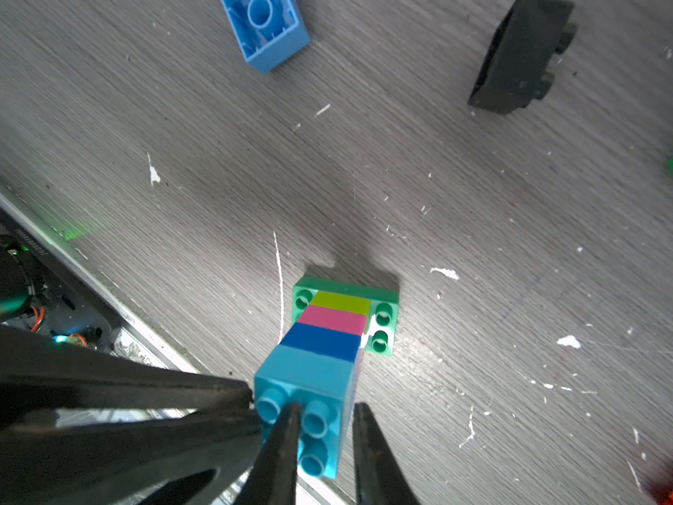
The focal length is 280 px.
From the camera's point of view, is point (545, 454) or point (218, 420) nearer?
point (218, 420)

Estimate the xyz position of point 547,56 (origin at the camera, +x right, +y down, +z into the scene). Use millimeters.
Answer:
(79, -69, 108)

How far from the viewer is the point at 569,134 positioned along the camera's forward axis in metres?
0.138

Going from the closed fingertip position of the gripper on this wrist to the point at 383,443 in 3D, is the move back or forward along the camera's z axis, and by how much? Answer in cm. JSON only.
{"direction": "back", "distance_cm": 2.2}

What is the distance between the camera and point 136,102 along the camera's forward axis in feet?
0.615

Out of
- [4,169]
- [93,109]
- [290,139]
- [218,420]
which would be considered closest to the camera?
[218,420]

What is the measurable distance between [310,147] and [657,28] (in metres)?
0.161

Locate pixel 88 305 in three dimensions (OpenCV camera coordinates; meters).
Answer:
(-0.204, 0.041, 0.228)

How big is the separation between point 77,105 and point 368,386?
277 mm

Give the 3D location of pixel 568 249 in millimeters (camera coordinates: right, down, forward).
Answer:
(120, -1, 149)

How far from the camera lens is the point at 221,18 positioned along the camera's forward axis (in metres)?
0.162

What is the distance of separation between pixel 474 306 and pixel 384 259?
0.190 ft

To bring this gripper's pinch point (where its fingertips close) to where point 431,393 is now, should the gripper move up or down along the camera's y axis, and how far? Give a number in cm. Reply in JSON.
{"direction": "down", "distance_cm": 3.4}

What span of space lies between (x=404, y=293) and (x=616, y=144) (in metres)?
0.120

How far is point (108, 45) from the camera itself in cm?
18.3

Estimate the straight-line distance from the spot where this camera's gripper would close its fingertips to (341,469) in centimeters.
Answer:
16.2

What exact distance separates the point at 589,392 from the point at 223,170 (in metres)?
0.252

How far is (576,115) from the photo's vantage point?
0.135 metres

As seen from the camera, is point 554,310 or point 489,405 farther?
point 489,405

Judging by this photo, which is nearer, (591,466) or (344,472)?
(591,466)

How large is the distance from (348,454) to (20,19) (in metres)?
0.375

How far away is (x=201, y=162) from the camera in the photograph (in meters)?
0.186

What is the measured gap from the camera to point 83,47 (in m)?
0.187

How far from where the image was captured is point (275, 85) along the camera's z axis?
6.46 inches

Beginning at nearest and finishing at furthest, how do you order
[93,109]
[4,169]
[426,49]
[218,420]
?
1. [218,420]
2. [426,49]
3. [93,109]
4. [4,169]

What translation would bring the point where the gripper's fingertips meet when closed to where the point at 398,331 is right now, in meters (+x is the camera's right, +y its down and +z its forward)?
(0.041, -0.004, 0.086)

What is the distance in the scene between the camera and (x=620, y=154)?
0.443ft
